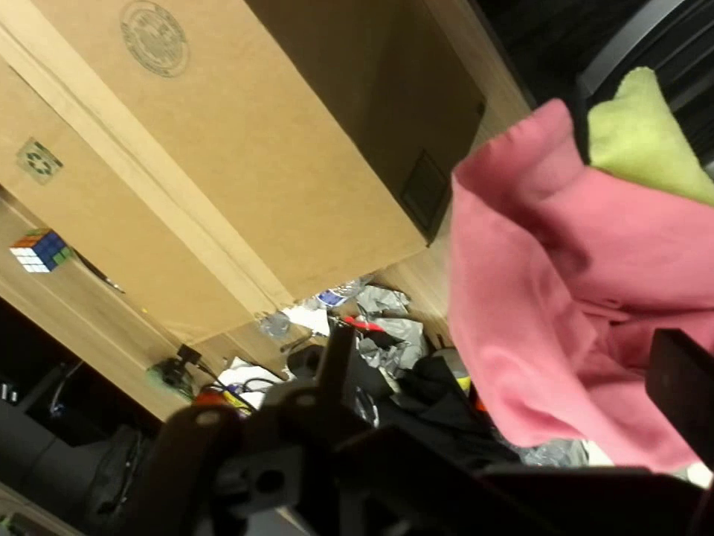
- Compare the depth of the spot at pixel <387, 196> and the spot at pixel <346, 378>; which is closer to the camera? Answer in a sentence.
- I'd say the spot at pixel <346, 378>.
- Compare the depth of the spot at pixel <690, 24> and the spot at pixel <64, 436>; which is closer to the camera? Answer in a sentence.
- I'd say the spot at pixel <690, 24>.
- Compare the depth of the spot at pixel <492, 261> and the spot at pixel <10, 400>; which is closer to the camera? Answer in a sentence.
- I'd say the spot at pixel <492, 261>.
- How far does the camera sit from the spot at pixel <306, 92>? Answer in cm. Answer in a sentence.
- That's 37.0 centimeters.
